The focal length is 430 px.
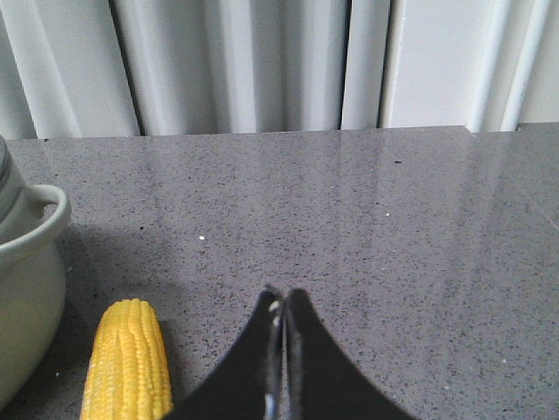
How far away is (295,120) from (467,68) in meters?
0.249

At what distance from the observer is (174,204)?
0.486 meters

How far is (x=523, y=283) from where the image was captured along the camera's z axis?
368mm

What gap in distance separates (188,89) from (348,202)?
302 mm

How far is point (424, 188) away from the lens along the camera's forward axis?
0.500m

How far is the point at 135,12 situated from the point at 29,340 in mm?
435

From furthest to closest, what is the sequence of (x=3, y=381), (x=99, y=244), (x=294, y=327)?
(x=99, y=244) → (x=3, y=381) → (x=294, y=327)

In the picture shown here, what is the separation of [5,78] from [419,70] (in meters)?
0.575

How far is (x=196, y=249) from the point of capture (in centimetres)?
41.9

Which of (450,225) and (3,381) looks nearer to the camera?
(3,381)

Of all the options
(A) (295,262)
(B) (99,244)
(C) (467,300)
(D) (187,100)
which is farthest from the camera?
(D) (187,100)

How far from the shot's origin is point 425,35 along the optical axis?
22.40 inches

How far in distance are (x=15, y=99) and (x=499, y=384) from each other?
0.682 m

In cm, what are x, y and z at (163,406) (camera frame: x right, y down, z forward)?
(-6.5, 10.9, 24.8)

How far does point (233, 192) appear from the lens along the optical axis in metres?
0.502

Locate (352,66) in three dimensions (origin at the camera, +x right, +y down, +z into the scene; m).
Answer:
(0.101, -0.199, 0.602)

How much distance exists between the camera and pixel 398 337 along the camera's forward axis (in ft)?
1.068

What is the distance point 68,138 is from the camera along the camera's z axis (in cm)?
63.5

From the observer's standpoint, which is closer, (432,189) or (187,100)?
(432,189)

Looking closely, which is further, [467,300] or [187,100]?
[187,100]

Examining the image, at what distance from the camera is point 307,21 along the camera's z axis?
0.580 m

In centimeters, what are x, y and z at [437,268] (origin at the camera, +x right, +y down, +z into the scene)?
(14.0, 5.2, 38.7)

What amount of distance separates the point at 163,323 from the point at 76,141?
0.395 metres
